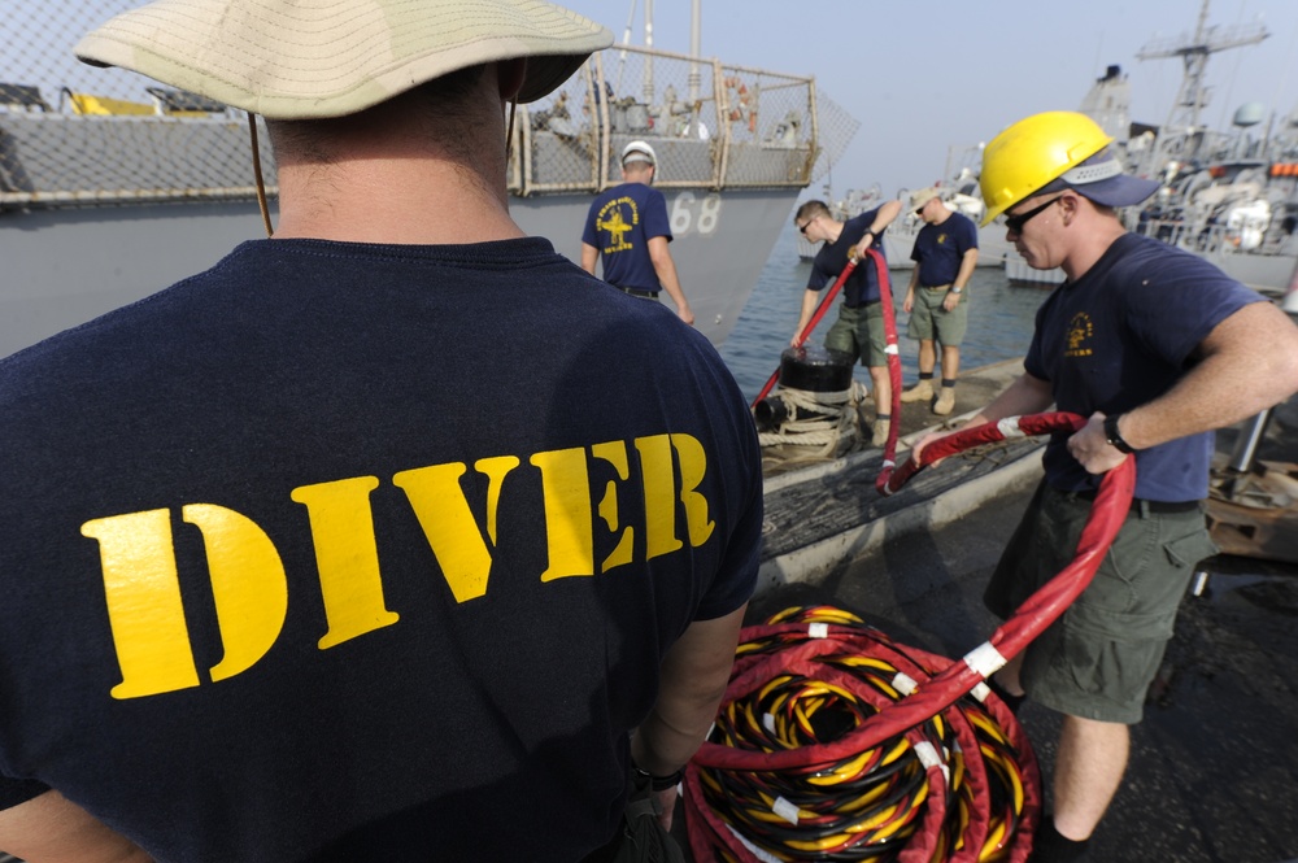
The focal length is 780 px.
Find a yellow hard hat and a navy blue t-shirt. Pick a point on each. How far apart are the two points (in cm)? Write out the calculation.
Yellow hard hat: at (1036, 156), depth: about 153.6 cm
Navy blue t-shirt: at (1131, 353), depth: about 144.7 cm
Offset across the image: about 42.0 cm
Depth offset = 153.6 - 144.7 = 8.9 cm
Straight-line distance = sqrt(offset across the image^2 + depth offset^2) = sqrt(42.0^2 + 8.9^2) = 42.9 cm
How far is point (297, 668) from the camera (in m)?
0.766
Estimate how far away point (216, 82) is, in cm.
77.4
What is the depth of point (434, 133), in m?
0.823
